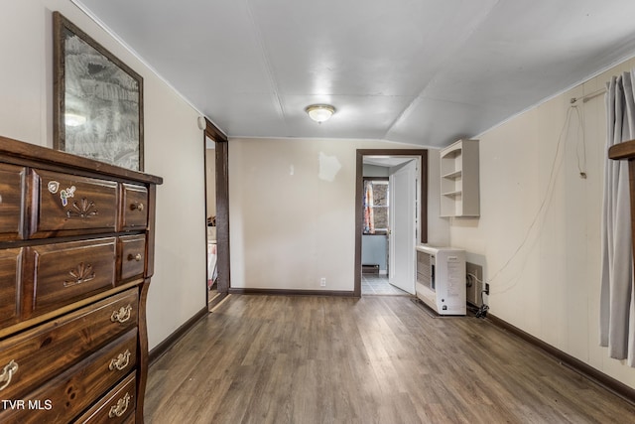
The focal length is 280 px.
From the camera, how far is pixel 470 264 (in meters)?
3.47

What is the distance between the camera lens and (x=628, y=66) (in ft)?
5.75

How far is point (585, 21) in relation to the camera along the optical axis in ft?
4.76

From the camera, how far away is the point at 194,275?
2.89m

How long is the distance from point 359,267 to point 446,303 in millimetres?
1188

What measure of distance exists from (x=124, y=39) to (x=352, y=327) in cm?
300

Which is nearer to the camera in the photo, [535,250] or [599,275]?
[599,275]

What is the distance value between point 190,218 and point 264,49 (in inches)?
68.4

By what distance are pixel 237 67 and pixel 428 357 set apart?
8.91 feet

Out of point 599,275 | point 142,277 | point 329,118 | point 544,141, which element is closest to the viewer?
point 142,277

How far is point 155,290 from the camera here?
2.18m

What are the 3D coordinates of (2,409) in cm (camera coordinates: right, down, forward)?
(-70, 44, 62)

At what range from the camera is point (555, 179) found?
232 centimetres

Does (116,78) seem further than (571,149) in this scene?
No

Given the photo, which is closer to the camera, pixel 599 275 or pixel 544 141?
pixel 599 275

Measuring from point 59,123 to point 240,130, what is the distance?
2.48 meters

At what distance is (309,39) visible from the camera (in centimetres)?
172

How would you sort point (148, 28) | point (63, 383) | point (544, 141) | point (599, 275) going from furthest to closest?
point (544, 141) → point (599, 275) → point (148, 28) → point (63, 383)

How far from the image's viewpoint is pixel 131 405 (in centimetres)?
111

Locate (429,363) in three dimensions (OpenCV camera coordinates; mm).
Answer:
(869, 1182, 2168)

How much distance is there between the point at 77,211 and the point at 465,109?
3.01 metres

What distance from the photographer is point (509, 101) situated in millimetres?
2473

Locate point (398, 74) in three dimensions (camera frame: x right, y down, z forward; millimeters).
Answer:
(618, -1046, 2127)
